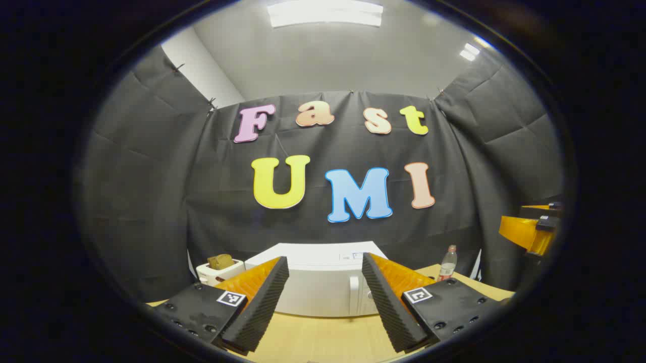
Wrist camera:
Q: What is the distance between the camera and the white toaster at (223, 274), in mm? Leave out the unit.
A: 450
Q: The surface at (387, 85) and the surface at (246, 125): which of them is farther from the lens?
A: surface at (387, 85)
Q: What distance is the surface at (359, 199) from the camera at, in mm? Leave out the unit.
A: 876
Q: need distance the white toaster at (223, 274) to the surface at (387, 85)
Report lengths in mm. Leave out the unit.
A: 2950
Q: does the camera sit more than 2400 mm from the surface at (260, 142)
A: Nope
